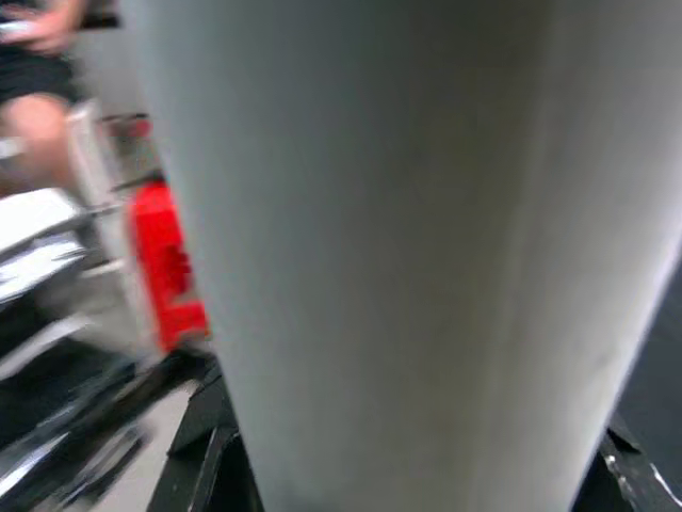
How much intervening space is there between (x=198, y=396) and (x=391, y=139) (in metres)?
0.06

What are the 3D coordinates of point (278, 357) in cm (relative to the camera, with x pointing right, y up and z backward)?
(-0.8, -1.3, -5.3)

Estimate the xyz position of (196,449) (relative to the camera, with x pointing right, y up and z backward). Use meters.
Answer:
(-0.022, -0.030, -0.064)

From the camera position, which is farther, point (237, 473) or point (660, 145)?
point (237, 473)

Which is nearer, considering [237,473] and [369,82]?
[369,82]

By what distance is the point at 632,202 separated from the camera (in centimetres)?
4.1

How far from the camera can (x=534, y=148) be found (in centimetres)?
3.7

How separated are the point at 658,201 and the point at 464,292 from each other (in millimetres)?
21

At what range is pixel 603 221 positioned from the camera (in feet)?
0.14

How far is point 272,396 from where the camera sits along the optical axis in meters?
0.06

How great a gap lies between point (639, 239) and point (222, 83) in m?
0.04

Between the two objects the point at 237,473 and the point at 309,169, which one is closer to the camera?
the point at 309,169

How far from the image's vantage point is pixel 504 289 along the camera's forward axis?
0.144ft

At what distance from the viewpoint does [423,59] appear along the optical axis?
0.04m

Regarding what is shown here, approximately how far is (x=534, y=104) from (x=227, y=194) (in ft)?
0.10

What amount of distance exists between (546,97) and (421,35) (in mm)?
12

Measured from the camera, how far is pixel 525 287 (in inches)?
1.72

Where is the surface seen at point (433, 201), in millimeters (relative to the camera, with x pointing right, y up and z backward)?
(9, 5, -40)

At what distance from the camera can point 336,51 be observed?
0.117ft

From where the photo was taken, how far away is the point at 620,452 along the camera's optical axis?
64 mm
